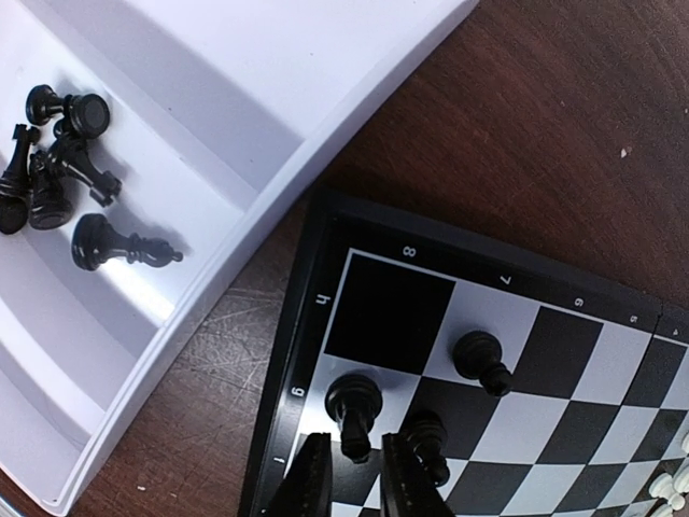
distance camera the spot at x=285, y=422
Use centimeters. 11.1 cm
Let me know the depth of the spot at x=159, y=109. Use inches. 4.1 in
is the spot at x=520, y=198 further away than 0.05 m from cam Yes
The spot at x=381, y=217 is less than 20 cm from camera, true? Yes
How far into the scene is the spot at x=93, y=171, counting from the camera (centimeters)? 10.0 cm
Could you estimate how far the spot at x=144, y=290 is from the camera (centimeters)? 11.5 cm
